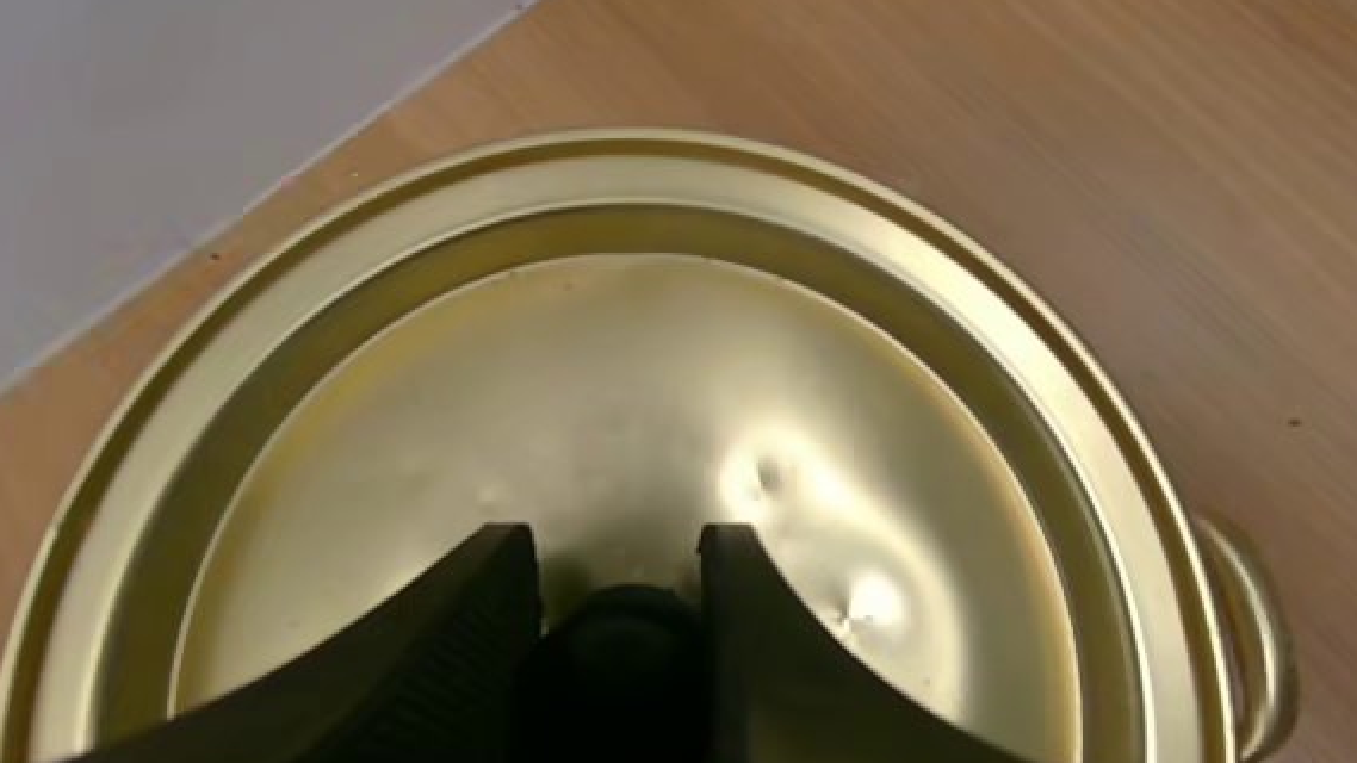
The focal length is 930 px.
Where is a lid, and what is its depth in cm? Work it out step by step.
Position in the image: (614, 339)
Opposite edges: (106, 429), (1187, 541)
Apparent size = √((1187 - 106)² + (541 - 429)²) = 1087 px
Physical size ≈ 15.8 cm
Distance from the camera = focal length · physical size / apparent size = 930 · 15.8 / 1087 = 13.5 cm
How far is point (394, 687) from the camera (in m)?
0.077
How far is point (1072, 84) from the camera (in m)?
0.303
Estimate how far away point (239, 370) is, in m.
0.139
